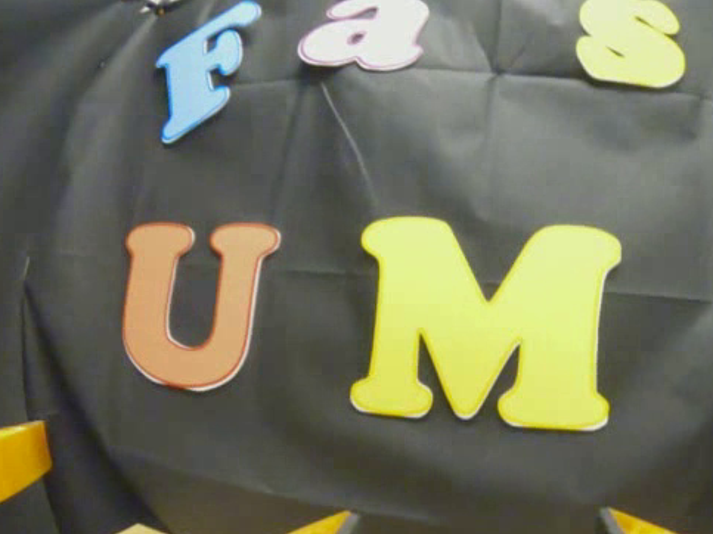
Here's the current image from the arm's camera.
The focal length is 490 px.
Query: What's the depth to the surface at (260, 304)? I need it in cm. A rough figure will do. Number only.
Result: 67
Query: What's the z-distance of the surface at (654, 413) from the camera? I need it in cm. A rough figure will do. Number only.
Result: 49
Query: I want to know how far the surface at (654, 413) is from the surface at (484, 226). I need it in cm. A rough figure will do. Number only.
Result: 36
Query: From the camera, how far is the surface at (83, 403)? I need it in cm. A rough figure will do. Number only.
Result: 74
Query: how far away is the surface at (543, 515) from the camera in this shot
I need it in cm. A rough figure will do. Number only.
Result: 51
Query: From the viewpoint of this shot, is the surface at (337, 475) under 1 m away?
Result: Yes
